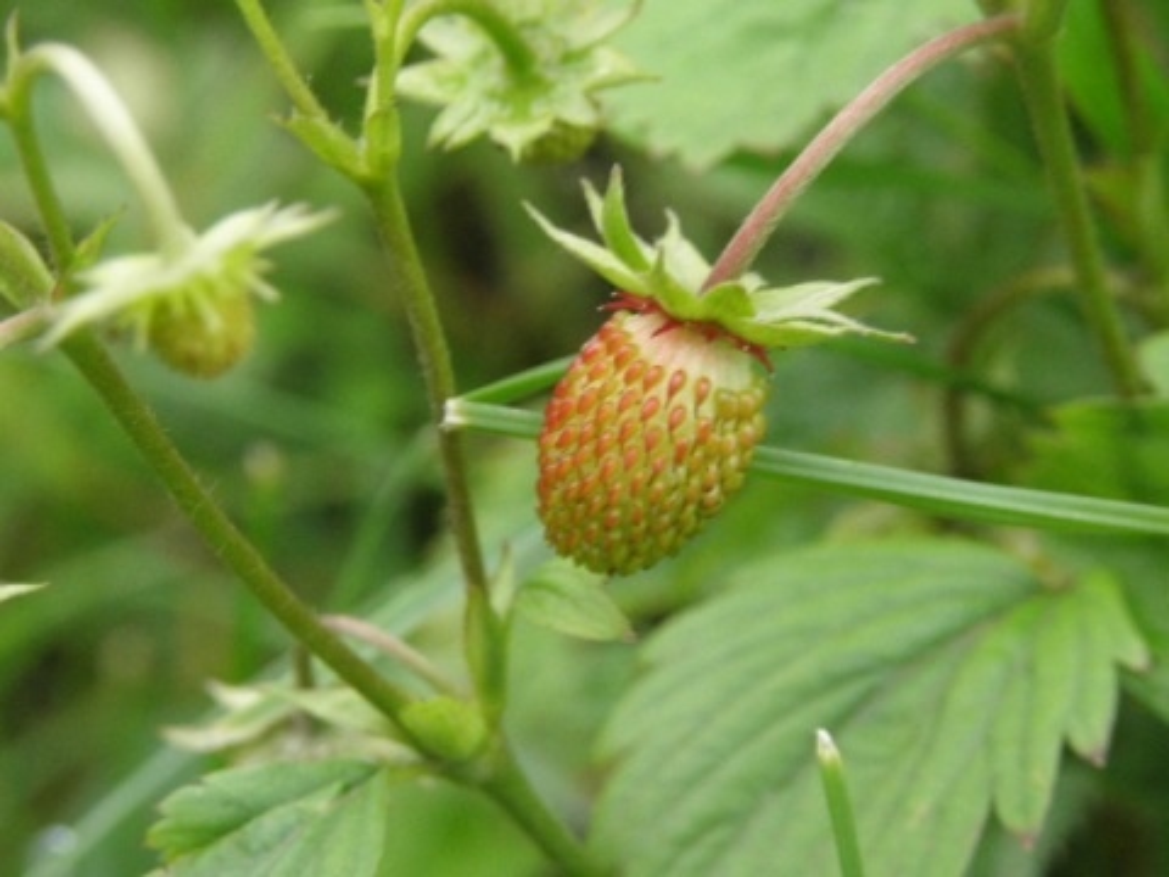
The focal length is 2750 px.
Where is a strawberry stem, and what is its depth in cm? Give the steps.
Pixel: (841, 137)
Edge pixels: (705, 283), (1016, 15)
Span in the image = √((1016 − 705)² + (283 − 15)²) = 411 px
True span ≈ 1.9 cm
Depth = focal length × true span ÷ span in the image = 2750 × 1.9 ÷ 411 = 12.7 cm
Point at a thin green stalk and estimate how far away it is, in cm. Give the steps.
Pixel: (429, 366)
Edge pixels: (386, 181), (483, 585)
Span in the image = √((483 − 386)² + (585 − 181)²) = 415 px
True span ≈ 2.0 cm
Depth = focal length × true span ÷ span in the image = 2750 × 2.0 ÷ 415 = 13.3 cm
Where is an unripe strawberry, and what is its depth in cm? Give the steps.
Pixel: (663, 388)
Edge pixels: (590, 568), (707, 266)
Span in the image = √((707 − 590)² + (568 − 266)²) = 324 px
True span ≈ 1.5 cm
Depth = focal length × true span ÷ span in the image = 2750 × 1.5 ÷ 324 = 12.7 cm
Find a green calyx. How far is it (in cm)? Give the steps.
Pixel: (690, 276)
Edge pixels: (529, 208), (909, 339)
Span in the image = √((909 − 529)² + (339 − 208)²) = 402 px
True span ≈ 1.9 cm
Depth = focal length × true span ÷ span in the image = 2750 × 1.9 ÷ 402 = 13.0 cm
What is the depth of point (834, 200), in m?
0.200
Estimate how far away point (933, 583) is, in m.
0.159
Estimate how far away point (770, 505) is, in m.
0.190
